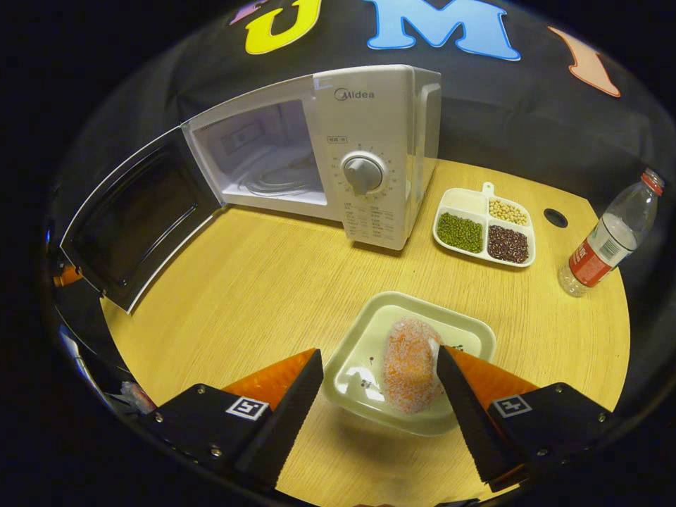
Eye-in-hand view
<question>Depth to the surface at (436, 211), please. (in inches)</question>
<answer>Looks like 12.1 in.</answer>
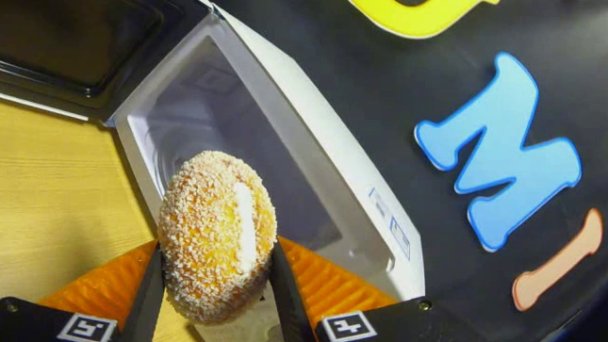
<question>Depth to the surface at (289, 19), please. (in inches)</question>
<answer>Looks like 22.4 in.</answer>
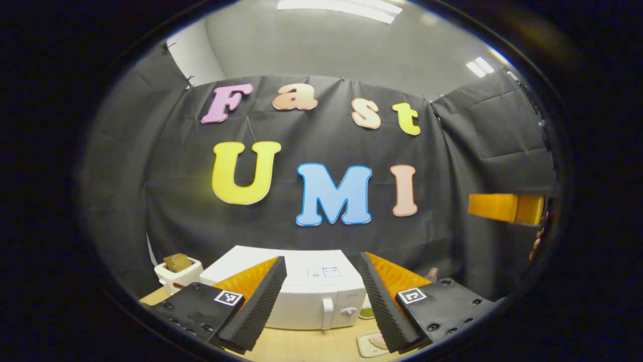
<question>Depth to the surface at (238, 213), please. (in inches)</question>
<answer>Looks like 25.2 in.</answer>
